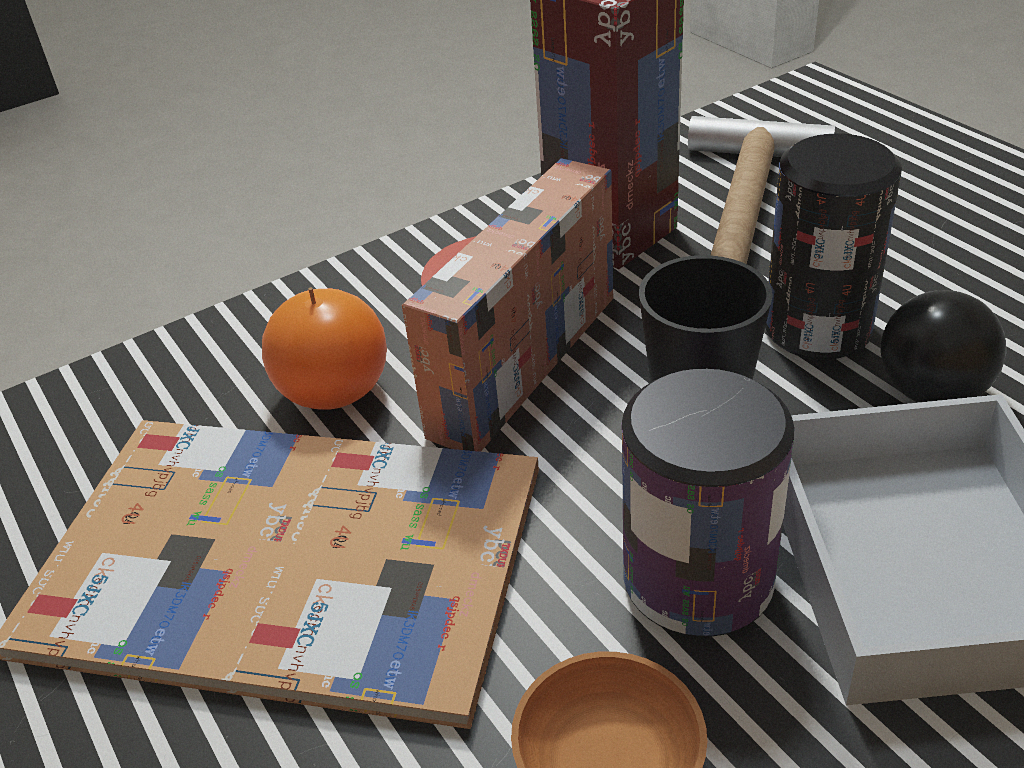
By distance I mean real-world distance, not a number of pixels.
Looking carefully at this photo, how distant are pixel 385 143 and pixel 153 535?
2.194 meters

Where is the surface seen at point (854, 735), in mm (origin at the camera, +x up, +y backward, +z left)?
(-153, -470, -149)

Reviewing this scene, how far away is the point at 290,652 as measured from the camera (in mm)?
511

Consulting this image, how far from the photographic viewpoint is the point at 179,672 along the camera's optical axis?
0.507 meters

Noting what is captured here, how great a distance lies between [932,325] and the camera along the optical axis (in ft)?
1.916

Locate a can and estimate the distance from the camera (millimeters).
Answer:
[704,499], 449 millimeters

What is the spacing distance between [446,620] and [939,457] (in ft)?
0.926

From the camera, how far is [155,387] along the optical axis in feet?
2.261

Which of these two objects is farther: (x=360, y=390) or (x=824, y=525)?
(x=360, y=390)

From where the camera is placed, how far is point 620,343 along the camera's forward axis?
68.8cm

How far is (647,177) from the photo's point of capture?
2.390ft

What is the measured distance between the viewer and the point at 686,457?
45.1 cm

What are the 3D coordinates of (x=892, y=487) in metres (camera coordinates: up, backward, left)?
(-0.055, -0.574, -0.202)

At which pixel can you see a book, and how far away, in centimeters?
(285,571), 55.0 centimeters

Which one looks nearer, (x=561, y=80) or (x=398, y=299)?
(x=561, y=80)

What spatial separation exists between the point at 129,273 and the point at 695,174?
5.722 feet

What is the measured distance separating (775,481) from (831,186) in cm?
20.5

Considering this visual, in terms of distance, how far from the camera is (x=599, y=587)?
0.541 metres

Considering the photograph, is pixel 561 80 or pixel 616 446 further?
pixel 561 80
